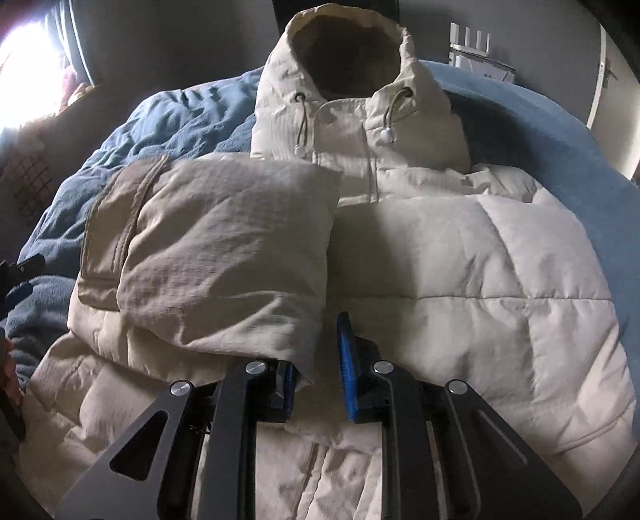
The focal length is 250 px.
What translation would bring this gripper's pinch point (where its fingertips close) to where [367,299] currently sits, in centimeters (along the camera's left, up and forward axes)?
(-2.8, 1.4, 1.4)

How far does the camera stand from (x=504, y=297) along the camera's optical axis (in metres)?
0.116

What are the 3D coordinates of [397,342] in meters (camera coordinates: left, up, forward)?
(-0.042, -0.044, 0.122)

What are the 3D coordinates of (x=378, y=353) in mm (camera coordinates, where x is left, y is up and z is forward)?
(-22, -35, 86)

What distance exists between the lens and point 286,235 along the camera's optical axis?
11.5 cm

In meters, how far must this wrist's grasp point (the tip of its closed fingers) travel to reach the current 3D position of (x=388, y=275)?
0.053

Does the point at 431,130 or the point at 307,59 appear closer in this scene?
the point at 431,130

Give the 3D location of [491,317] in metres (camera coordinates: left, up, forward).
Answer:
(-0.101, -0.033, 0.116)

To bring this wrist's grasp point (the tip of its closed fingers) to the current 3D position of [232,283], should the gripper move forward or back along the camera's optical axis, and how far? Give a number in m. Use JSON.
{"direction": "back", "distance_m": 0.033}

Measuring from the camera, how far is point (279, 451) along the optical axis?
0.374 ft

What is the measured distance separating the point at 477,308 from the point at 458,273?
0.025 meters

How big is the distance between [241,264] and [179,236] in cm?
3.6

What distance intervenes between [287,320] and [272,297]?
1.2cm

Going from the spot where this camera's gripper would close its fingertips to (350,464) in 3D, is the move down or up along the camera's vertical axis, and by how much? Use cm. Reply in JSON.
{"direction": "down", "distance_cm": 7.9}

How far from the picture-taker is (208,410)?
0.062 metres

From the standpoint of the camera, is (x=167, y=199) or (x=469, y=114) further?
(x=469, y=114)

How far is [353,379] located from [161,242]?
103 millimetres

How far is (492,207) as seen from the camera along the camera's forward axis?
15.9 cm

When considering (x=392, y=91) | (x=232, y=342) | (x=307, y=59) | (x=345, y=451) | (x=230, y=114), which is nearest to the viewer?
(x=232, y=342)

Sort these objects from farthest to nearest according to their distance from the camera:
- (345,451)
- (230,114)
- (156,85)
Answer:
(156,85)
(230,114)
(345,451)

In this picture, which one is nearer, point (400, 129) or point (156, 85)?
point (400, 129)

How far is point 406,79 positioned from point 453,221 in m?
0.157

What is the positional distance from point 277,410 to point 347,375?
0.087 ft

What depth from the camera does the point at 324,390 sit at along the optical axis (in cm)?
12.3

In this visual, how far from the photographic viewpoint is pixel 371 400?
0.220ft

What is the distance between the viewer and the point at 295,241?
4.62 inches

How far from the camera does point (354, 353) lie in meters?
0.086
